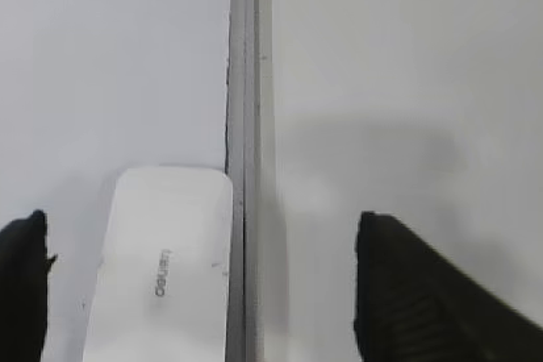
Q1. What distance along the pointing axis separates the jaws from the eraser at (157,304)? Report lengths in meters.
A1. approx. 0.135 meters

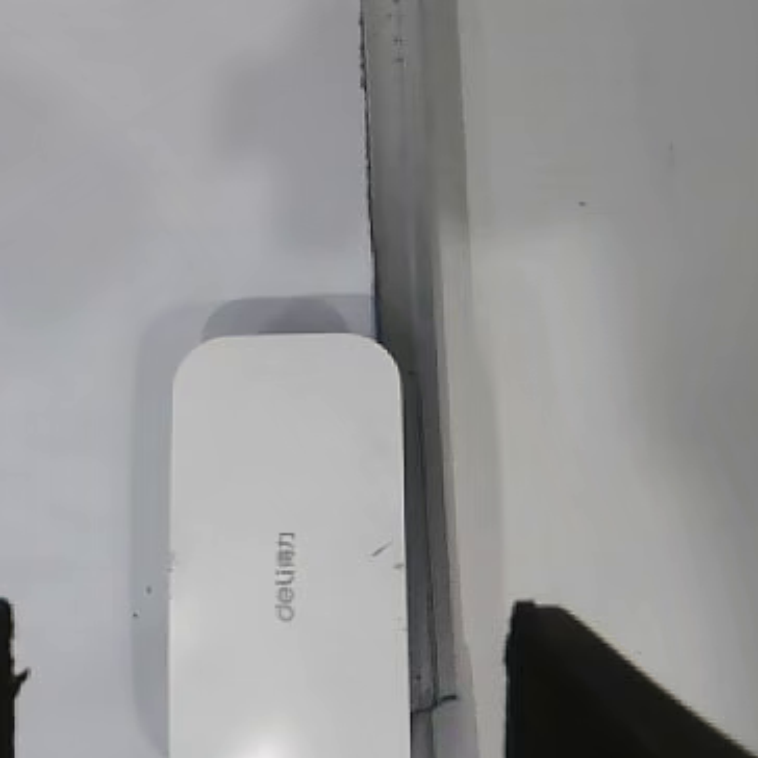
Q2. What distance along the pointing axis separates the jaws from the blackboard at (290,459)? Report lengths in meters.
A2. approx. 0.147 meters

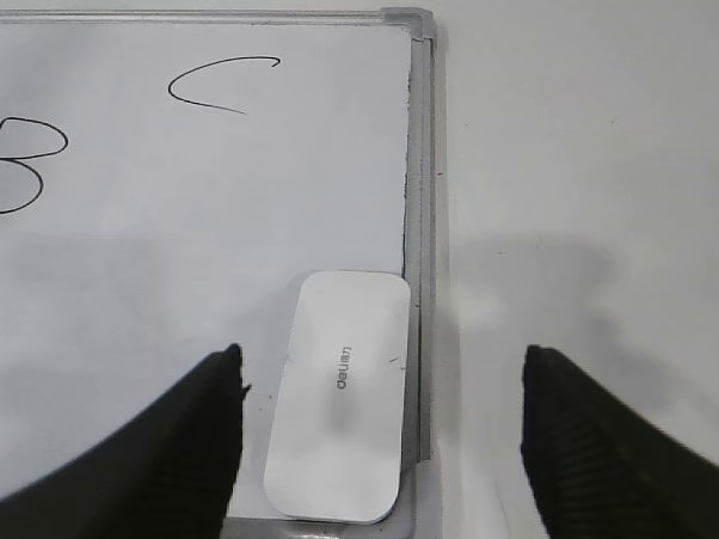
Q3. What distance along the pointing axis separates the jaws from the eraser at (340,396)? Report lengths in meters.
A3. approx. 0.136 meters

